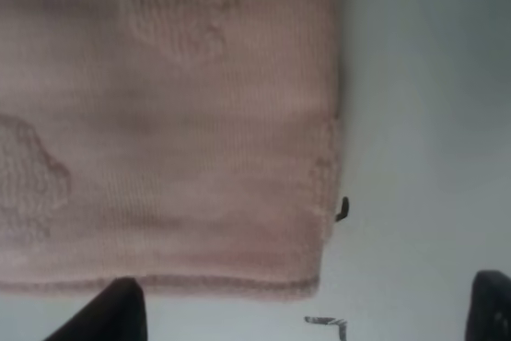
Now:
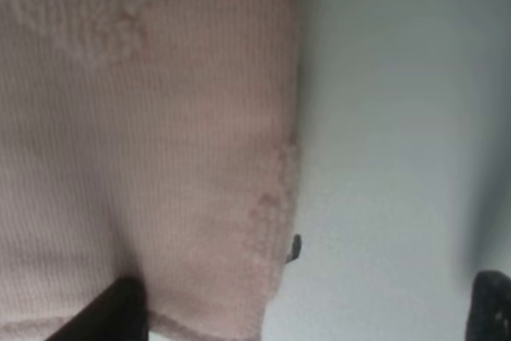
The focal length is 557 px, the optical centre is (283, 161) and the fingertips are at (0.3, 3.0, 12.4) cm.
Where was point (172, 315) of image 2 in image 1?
[248, 268]
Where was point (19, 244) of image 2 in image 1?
[130, 208]
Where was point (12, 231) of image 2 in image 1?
[125, 197]
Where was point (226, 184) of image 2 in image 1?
[289, 152]
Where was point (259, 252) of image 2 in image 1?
[318, 205]
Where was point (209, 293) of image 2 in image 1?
[279, 242]
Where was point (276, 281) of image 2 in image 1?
[330, 230]
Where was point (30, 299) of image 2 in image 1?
[135, 256]
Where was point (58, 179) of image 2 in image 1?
[162, 154]
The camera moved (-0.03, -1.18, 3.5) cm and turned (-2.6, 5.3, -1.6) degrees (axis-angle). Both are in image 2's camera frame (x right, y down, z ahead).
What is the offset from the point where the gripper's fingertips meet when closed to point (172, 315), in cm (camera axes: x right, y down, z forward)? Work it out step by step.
Same point in image 1: (248, 268)
Lens distortion: small
With the camera's turn undone = (248, 268) rotated by (2.6, -5.3, 1.6) degrees = (194, 241)
Disparity in y = 241 - 315 = -74 px
Pixels from centre = 241 - 161 = 80 px
Depth = (focal length * move down - pixels from centre * move ahead) / disparity = (557 * (-1.18) - 80 * 3.5) / (-74) = (-657.26 - 280) / (-74) = -937.26 / (-74) = 12.7 cm
Right of the camera = (x - centre x) * depth / focal length = (172 - 283) * 12.7 / 557 = -2.5 cm
Down from the camera = (y - centre y) * depth / focal length = (315 - 161) * 12.7 / 557 = 3.5 cm
Offset = (right, down, depth) - fingertips = (-2.5, 3.5, 12.7) - (0.3, 3.0, 12.4) = (-2.8, 0.5, 0.3) cm
If I closed now, would that point be between the fingertips? maybe
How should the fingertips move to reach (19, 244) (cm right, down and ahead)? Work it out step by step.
Same point in image 1: (130, 208)
Lens distortion: small
With the camera's turn undone = (130, 208) rotated by (2.6, -5.3, 1.6) degrees = (73, 179)
Disparity in y = 179 - 244 = -65 px
Pixels from centre = 179 - 161 = 18 px
Depth = (focal length * move down - pixels from centre * move ahead) / disparity = (557 * (-1.18) - 18 * 3.5) / (-65) = (-657.26 - 63) / (-65) = -720.26 / (-65) = 11.1 cm
Right of the camera = (x - centre x) * depth / focal length = (19 - 283) * 11.1 / 557 = -5.3 cm
Down from the camera = (y - centre y) * depth / focal length = (244 - 161) * 11.1 / 557 = 1.7 cm
Offset = (right, down, depth) - fingertips = (-5.3, 1.7, 11.1) - (0.3, 3.0, 12.4) = (-5.6, -1.3, -1.3) cm
If I closed now, would that point be between the fingertips? no
